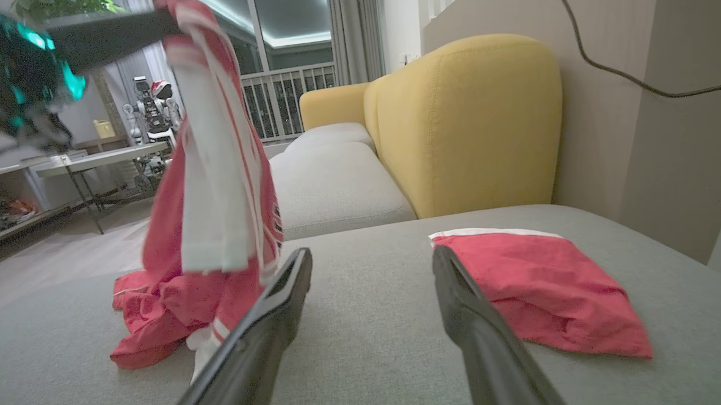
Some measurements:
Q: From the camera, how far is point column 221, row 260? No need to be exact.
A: 7 inches.
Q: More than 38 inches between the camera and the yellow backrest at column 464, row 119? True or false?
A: False.
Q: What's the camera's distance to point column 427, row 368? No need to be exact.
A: 10 inches.
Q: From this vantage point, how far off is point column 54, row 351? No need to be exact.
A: 13 inches.
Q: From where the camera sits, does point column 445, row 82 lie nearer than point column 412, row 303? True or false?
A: False.
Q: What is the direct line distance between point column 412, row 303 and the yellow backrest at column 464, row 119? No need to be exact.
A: 18 inches.
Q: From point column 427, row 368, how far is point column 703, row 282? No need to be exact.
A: 13 inches.
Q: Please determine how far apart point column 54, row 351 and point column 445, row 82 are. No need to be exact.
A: 29 inches.
